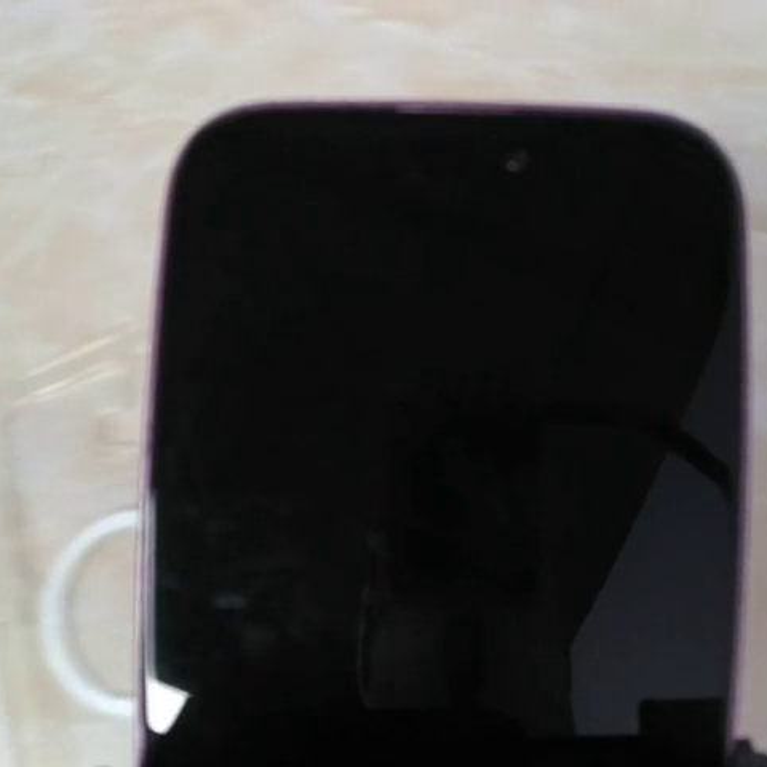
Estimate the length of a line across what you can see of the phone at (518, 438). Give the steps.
Physical size ≈ 6.9 cm
Endpoints: (151, 432), (744, 442)
Apparent size = √((744 − 151)² + (442 − 432)²) = 593 px
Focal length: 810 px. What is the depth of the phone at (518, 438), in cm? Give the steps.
Distance = focal length × physical size ÷ apparent size = 810 × 6.9 ÷ 593 = 9.4 cm
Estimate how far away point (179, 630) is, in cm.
9.1
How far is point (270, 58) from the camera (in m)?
0.274
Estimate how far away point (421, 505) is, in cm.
9.1
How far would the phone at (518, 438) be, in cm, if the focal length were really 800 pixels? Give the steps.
Distance = focal length × physical size ÷ apparent size = 800 × 6.9 ÷ 593 = 9.3 cm
